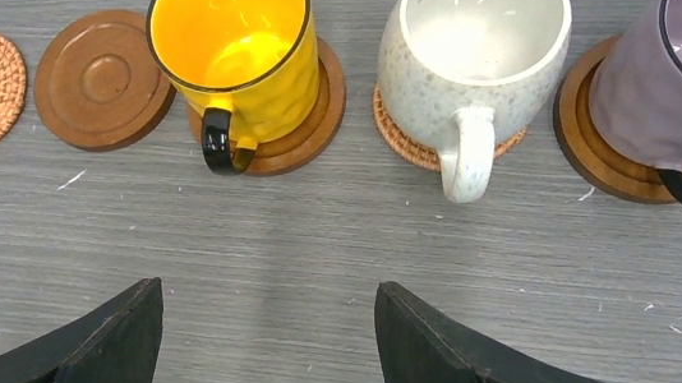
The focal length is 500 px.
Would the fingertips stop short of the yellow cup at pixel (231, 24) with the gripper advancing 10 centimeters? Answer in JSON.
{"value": true}
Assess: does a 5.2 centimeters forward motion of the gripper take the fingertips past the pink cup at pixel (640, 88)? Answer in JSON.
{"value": false}
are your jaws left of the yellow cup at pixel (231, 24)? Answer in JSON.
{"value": false}
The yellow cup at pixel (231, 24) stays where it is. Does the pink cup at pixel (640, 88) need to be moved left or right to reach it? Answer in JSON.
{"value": "left"}
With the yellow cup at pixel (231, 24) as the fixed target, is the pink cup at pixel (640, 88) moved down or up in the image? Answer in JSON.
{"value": "up"}
